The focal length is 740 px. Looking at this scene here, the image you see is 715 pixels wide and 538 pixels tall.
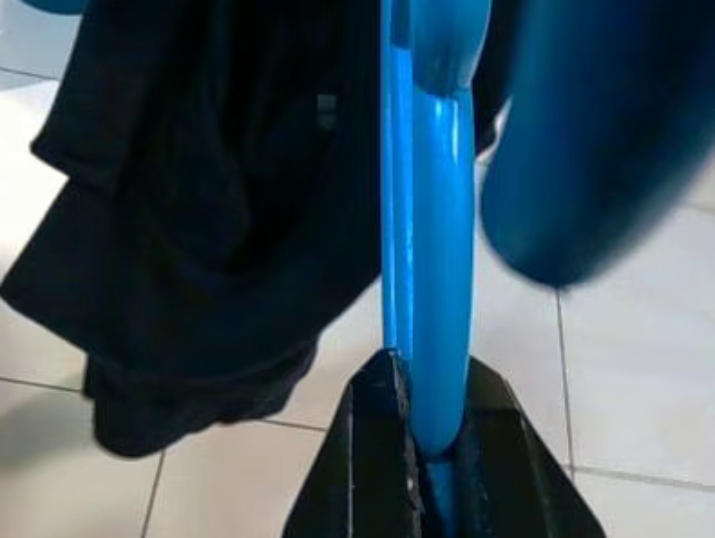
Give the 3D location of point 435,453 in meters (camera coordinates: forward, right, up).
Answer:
(0.079, 0.008, -0.020)

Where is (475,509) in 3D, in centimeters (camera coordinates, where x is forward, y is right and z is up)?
(7.1, 1.1, -2.3)

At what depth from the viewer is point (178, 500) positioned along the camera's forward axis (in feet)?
2.944

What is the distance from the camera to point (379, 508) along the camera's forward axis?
0.229ft

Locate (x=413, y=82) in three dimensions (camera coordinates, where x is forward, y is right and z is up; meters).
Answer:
(0.073, 0.006, 0.018)

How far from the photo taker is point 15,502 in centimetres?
84.1

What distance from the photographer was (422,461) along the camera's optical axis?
8.0 cm

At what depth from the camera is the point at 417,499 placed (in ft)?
0.236

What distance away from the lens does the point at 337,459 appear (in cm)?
7.7

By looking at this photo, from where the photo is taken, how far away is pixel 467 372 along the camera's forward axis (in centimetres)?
8.6

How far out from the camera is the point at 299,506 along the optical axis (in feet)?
0.250

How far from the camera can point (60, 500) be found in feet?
2.793

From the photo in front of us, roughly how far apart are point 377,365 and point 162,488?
88.5 cm
